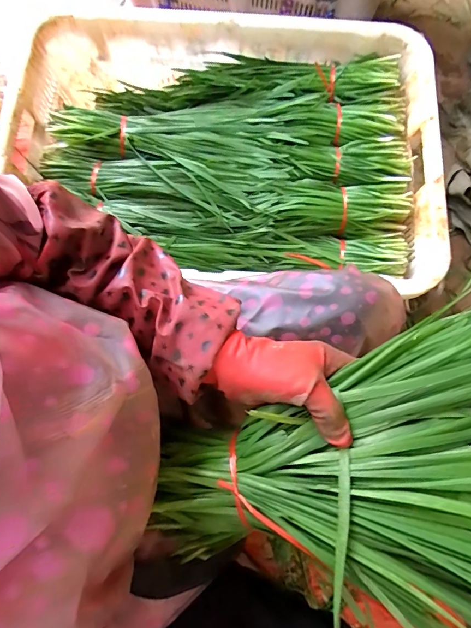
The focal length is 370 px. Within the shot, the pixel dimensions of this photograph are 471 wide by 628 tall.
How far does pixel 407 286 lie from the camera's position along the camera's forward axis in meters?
0.522

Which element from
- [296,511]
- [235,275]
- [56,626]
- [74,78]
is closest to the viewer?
[56,626]

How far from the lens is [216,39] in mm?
640

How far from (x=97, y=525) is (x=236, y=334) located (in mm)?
164

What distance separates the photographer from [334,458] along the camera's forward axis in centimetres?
29.8

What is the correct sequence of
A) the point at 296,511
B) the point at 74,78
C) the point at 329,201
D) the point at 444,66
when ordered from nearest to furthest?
the point at 296,511 < the point at 329,201 < the point at 74,78 < the point at 444,66

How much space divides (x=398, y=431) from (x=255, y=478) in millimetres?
121

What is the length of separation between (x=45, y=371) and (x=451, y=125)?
1.135 meters

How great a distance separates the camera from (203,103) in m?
0.681

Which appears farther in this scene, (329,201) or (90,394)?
(329,201)

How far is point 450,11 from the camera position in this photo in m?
1.064

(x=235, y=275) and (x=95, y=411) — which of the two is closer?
(x=95, y=411)

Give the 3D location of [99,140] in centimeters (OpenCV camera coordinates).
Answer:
(-23.3, -29.7, 63.7)

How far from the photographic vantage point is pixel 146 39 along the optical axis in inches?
25.14

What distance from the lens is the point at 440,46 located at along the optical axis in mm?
1010

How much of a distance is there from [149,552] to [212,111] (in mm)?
669

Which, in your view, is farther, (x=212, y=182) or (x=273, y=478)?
(x=212, y=182)

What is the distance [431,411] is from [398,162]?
458 mm

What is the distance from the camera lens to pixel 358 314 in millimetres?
398

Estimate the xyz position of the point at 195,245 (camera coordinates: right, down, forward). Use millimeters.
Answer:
(-64, -109, 594)

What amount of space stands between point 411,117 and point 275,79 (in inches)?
9.32

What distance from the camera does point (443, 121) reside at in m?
0.978

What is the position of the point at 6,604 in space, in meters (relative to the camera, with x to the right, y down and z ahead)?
(-0.102, 0.129, 0.169)
